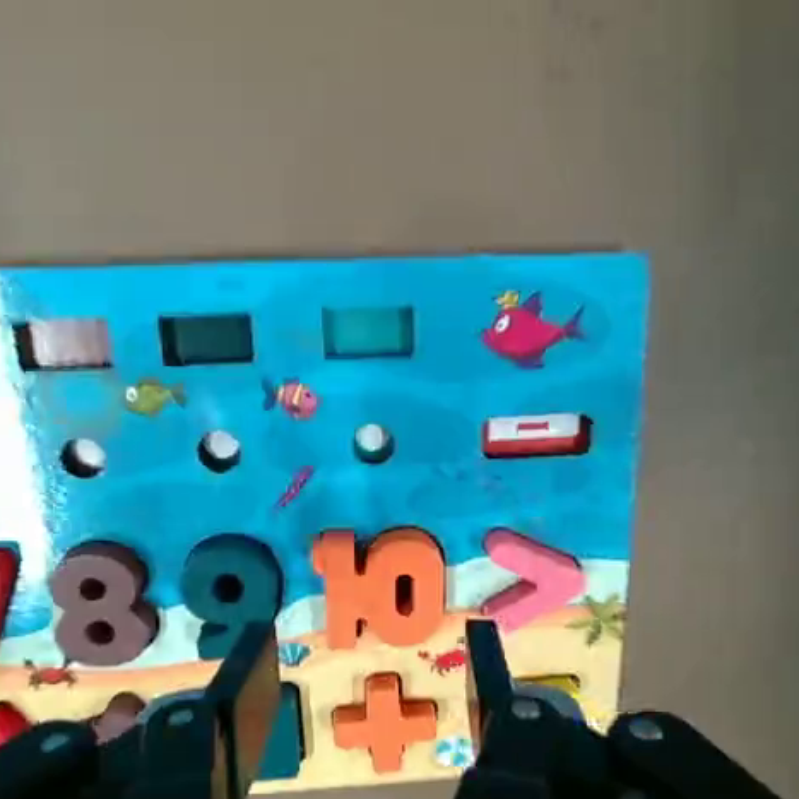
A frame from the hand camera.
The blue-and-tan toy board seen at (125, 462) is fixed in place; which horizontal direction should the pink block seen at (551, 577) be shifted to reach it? Left
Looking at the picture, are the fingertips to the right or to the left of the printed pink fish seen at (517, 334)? Left
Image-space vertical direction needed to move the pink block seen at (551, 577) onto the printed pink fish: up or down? Up
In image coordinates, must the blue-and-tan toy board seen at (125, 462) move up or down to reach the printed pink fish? Up
